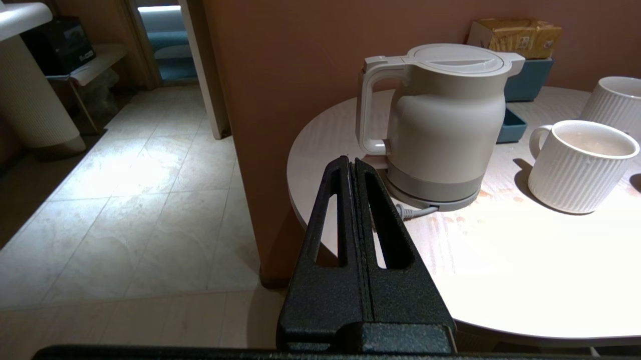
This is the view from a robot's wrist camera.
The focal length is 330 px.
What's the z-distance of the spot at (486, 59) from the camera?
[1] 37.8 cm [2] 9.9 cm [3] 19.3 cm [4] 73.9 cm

[1] 37.8 cm

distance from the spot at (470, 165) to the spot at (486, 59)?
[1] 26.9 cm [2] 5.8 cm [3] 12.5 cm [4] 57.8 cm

[3] 12.5 cm

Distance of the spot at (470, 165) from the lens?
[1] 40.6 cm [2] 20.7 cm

[1] 40.6 cm

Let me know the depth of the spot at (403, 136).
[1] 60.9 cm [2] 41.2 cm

[2] 41.2 cm

